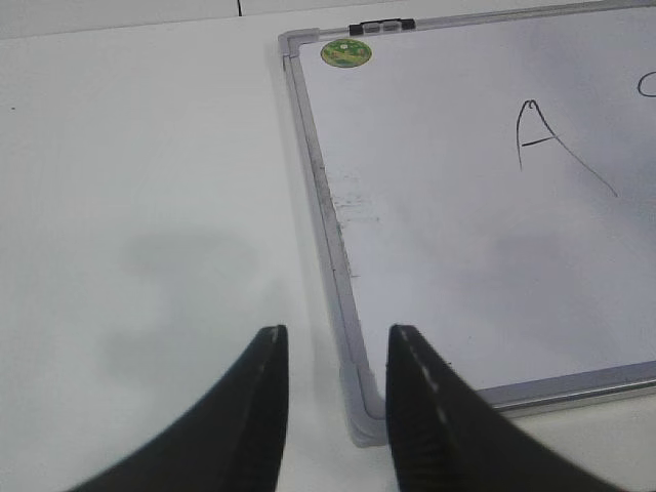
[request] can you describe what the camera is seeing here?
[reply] a whiteboard with a grey frame is lying on a pale, whitish surface, with a green oval sticker near one corner and a dark letter a written on it. part of another dark curved mark shows at the right edge. two dark gripper fingers poke in from the bottom of the view.
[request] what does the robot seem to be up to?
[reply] probably writing on or wiping a whiteboard
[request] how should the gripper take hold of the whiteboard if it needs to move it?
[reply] grip it by the grey frame, away from the writing
[request] The tabletop near (134, 205) — depth in meters?
[reply] 0.417 m
